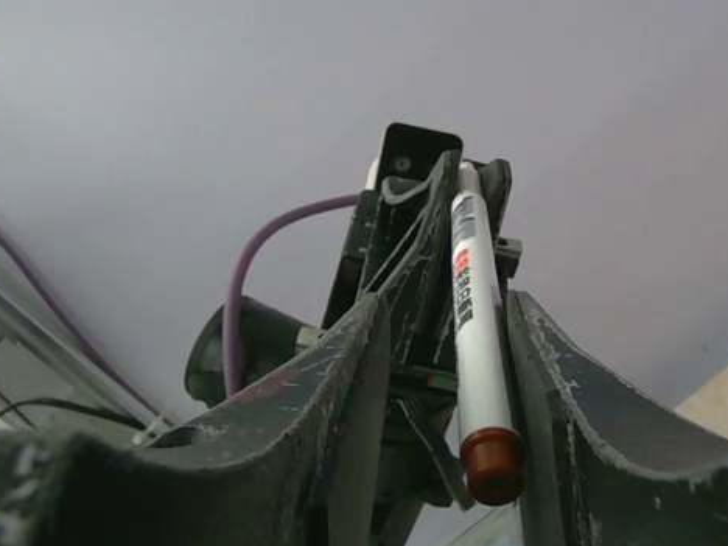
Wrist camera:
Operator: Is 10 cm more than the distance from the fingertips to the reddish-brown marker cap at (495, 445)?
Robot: Yep.
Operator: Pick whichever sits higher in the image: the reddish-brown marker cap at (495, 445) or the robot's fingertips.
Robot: The robot's fingertips.
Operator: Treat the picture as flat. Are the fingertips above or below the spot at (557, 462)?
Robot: Above.
